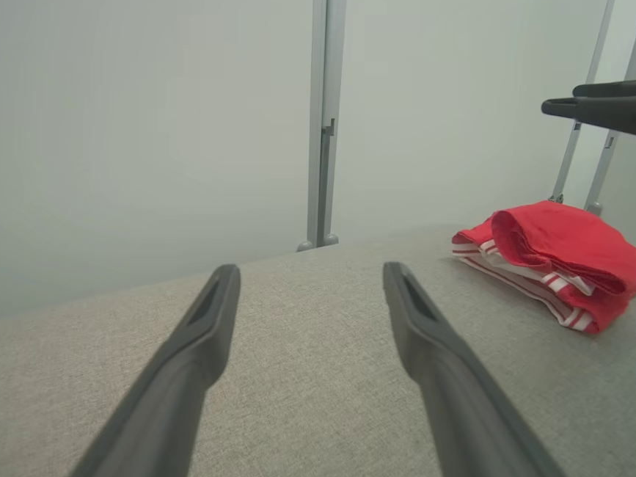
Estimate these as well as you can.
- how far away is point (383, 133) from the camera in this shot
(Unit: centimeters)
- about 82.8 cm
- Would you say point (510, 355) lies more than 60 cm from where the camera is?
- no
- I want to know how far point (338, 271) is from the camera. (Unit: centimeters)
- about 39.0 cm
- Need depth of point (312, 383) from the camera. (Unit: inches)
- about 9.4 in
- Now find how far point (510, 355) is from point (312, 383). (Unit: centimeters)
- about 15.7 cm
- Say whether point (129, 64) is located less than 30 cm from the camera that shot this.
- no
